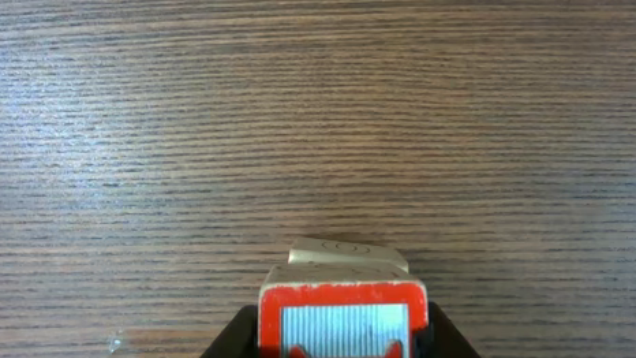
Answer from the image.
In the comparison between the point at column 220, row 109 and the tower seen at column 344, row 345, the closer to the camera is the tower seen at column 344, row 345.
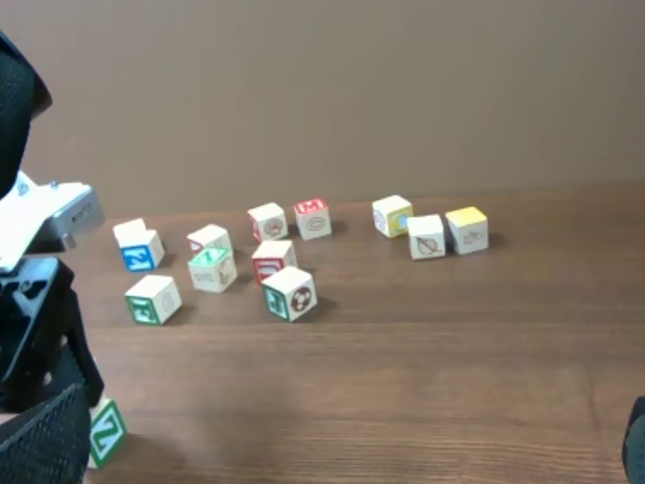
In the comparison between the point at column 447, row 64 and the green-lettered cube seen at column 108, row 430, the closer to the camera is the green-lettered cube seen at column 108, row 430.
